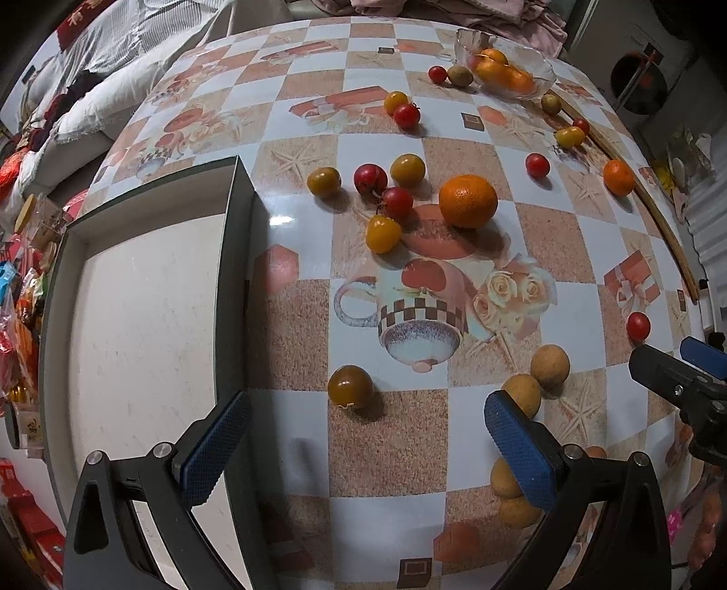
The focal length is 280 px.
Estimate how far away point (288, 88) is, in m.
0.21
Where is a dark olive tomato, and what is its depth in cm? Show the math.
Pixel: (350, 386)
Endpoints: (328, 381), (374, 393)
Span in pixels = sqrt((374 - 328)**2 + (393 - 381)**2) = 48 px
True span ~ 2.3 cm
Depth = focal length * true span / span in pixels = 280 * 2.3 / 48 = 13.4 cm
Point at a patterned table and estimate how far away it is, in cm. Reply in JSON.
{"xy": [400, 459], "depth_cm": 13.7}
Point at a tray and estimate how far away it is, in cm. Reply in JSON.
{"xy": [236, 291], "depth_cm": 14.7}
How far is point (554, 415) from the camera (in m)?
0.14
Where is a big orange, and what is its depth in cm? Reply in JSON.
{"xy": [468, 201], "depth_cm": 14.4}
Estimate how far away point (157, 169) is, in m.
0.19
